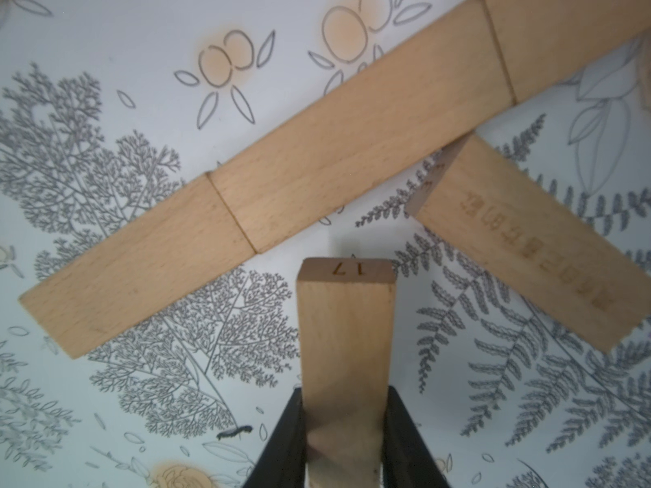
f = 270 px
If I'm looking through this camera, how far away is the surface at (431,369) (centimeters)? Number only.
10.3
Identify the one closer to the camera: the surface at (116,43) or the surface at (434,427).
surface at (116,43)
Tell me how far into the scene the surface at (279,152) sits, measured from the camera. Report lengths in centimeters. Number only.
7.1
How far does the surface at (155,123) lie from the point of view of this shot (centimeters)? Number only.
8.6
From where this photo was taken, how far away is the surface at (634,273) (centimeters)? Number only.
7.4
